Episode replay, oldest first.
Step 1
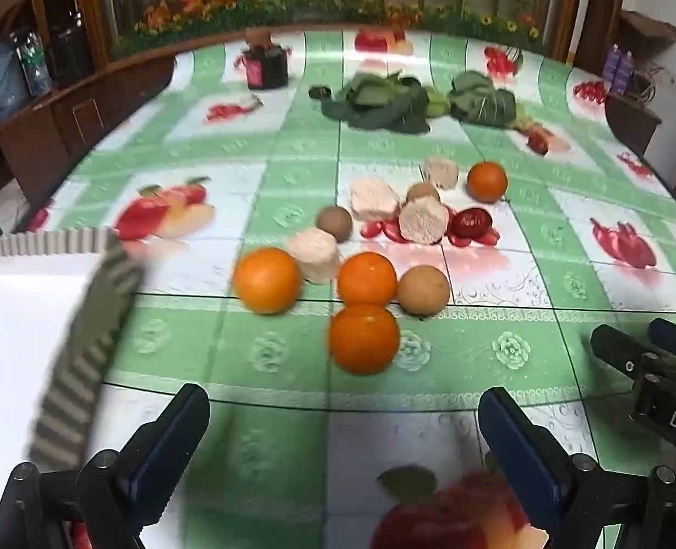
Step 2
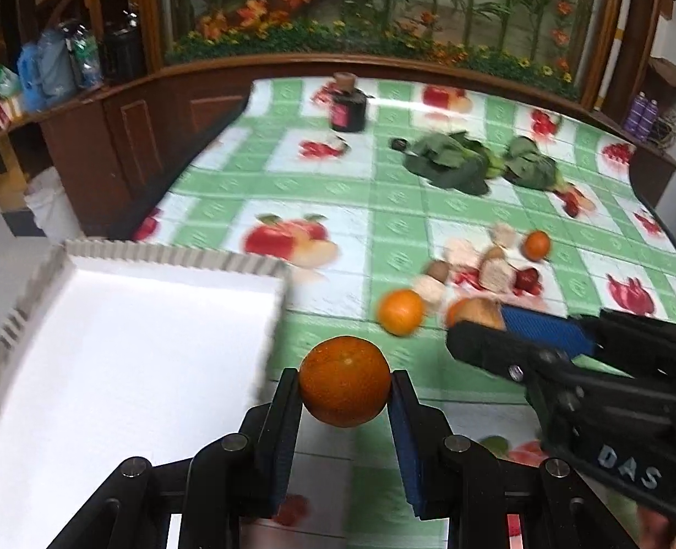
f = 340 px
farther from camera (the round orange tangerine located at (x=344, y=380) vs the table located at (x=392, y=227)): the table
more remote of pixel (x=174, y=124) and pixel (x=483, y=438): pixel (x=174, y=124)
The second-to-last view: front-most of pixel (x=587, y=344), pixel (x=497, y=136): pixel (x=587, y=344)
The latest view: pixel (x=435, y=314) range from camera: 0.261 m
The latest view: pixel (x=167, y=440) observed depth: 0.173 m
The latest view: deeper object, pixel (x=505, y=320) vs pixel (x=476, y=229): pixel (x=476, y=229)
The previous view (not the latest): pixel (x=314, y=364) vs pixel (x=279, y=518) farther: pixel (x=314, y=364)
